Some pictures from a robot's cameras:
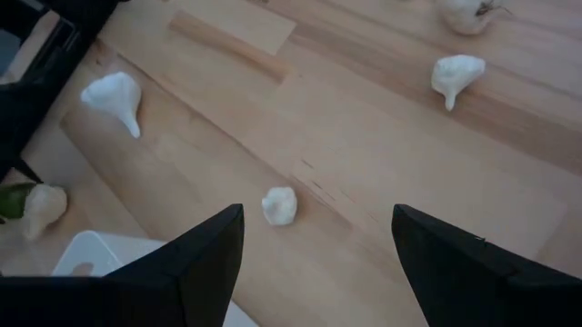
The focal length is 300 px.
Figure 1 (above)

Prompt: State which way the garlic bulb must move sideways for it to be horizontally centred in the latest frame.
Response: left

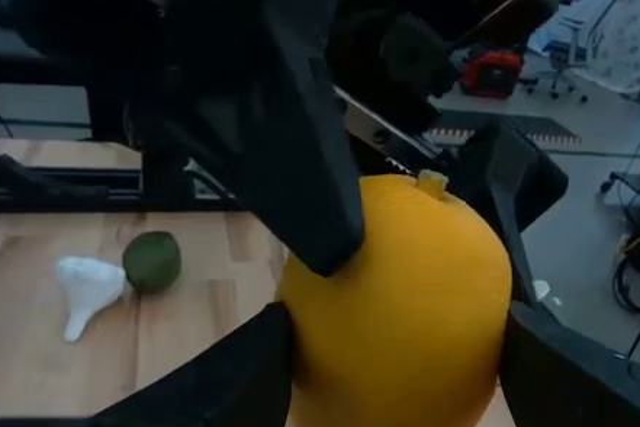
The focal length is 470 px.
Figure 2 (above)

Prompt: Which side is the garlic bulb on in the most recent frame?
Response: left

